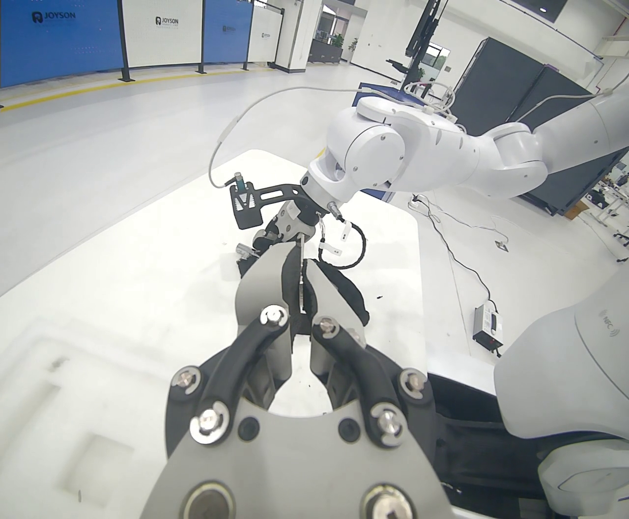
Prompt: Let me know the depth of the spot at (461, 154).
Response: 28.9 centimeters

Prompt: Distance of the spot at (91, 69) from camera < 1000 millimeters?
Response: nope

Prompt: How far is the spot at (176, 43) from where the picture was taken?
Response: 292.4 centimeters

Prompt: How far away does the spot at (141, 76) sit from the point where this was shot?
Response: 267.5 centimeters

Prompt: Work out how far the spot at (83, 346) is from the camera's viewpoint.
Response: 23.5 centimeters

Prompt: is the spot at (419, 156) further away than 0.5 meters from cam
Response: nope

